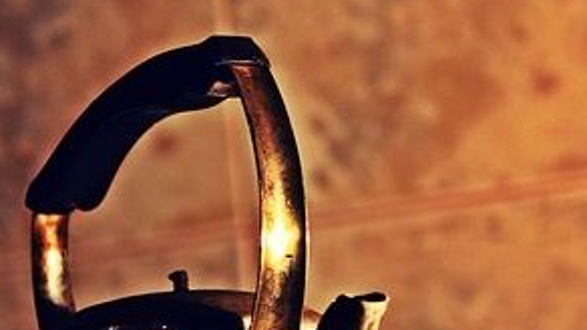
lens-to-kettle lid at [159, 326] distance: 1.23 m
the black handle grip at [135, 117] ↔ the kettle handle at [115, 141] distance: 0.02 m
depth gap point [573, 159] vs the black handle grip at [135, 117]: 0.29 m
